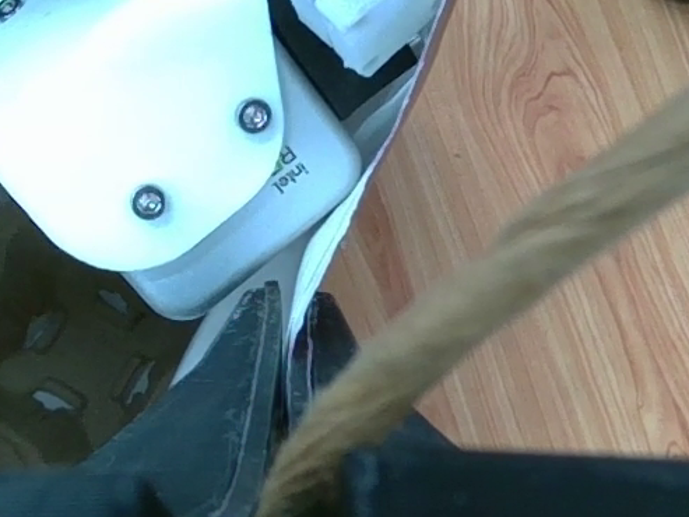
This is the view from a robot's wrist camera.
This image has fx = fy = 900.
Operator: need distance point (681, 69) to point (55, 449)
Options: 13 inches | 8 inches
Robot: 13 inches
Operator: What's the as-the-crow-flies distance from point (362, 232) to point (551, 133)?
Options: 7 inches | 4 inches
Robot: 4 inches
Operator: From where the camera sits, does point (681, 69) lie nearer than point (162, 358)?
Options: Yes | No
Robot: No
Operator: Would you say point (583, 2) sits under 10 inches away from the camera?
Options: No | Yes
Robot: No
Operator: Give me the range from the camera to point (55, 449).
Options: 8 inches | 13 inches
Robot: 13 inches
Operator: What's the range from the camera to point (551, 133)?
Options: 9 inches | 5 inches | 16 inches | 3 inches
Robot: 16 inches
Operator: What's the camera's distance to point (362, 232)?
Options: 8 inches | 15 inches | 4 inches
Robot: 15 inches
